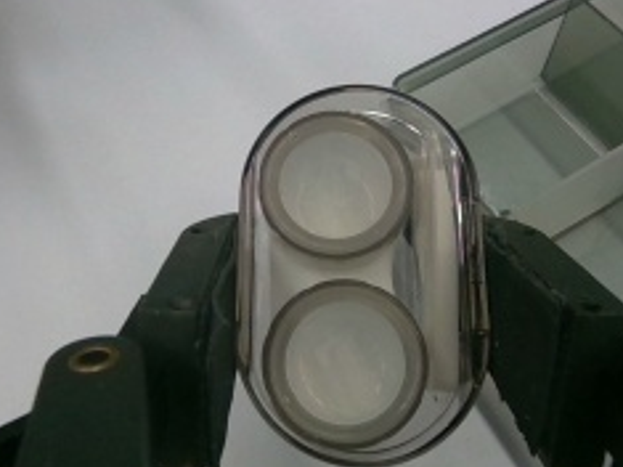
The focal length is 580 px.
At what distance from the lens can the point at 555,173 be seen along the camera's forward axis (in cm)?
18.5

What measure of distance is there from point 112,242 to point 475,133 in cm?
12.5

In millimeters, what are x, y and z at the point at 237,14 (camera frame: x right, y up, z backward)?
(-30, 87, -228)

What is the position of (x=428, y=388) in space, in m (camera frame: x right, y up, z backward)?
(0.016, -0.022, -0.081)

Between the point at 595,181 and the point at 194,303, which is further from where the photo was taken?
the point at 595,181

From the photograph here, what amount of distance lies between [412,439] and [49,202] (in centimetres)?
15.8

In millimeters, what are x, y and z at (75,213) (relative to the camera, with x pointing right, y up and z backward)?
(-79, 7, -192)

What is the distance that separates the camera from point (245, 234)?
91 mm

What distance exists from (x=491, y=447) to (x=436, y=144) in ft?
0.321

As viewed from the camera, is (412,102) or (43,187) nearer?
(412,102)

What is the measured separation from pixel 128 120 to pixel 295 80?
0.205 feet

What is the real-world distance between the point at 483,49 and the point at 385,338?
0.112m

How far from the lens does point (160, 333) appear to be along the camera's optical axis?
0.070m

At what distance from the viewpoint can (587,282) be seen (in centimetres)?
7.4

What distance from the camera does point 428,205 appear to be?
0.086m

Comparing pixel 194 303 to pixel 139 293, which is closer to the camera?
pixel 194 303

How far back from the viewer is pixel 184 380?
0.071 metres

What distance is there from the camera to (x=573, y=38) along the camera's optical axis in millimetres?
172

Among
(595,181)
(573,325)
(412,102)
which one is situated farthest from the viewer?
(595,181)

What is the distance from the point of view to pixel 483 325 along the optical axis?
84 millimetres

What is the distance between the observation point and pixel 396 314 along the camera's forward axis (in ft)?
0.262

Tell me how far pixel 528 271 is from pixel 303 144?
0.037 metres

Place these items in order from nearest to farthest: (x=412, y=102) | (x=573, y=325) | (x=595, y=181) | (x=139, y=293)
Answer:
1. (x=573, y=325)
2. (x=412, y=102)
3. (x=595, y=181)
4. (x=139, y=293)
